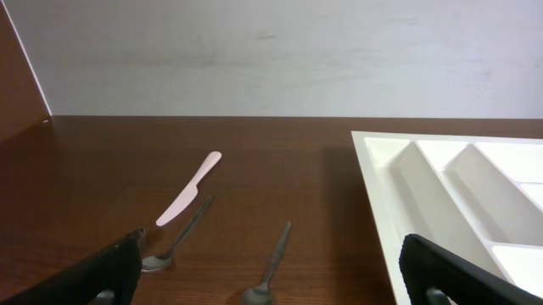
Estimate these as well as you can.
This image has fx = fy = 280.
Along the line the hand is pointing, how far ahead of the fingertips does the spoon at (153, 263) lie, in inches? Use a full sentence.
To be level with the spoon at (153, 263), the gripper must still advance 5.1 inches.
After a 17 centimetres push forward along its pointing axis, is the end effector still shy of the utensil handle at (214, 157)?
Yes.
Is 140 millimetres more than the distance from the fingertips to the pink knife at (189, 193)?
No.
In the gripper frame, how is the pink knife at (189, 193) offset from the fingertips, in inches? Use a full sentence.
Using the gripper's own axes, the move from the fingertips to the pink knife at (189, 193) is 4.5 inches to the left, 5.7 inches down and 9.7 inches forward.
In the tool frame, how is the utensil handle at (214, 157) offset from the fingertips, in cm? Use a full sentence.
The fingertips will meet the utensil handle at (214, 157) after a gripper-frame move of 9.7 centimetres to the left, 13.5 centimetres down and 33.8 centimetres forward.
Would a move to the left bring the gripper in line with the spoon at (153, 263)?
Yes.
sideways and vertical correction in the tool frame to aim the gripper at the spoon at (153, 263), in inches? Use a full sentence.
The in-plane displacement from the gripper axis to the spoon at (153, 263) amounts to 4.8 inches to the left and 6.0 inches down.
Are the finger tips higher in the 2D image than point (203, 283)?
Yes.
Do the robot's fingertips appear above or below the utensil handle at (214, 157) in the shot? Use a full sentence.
The robot's fingertips appear below the utensil handle at (214, 157) in the shot.
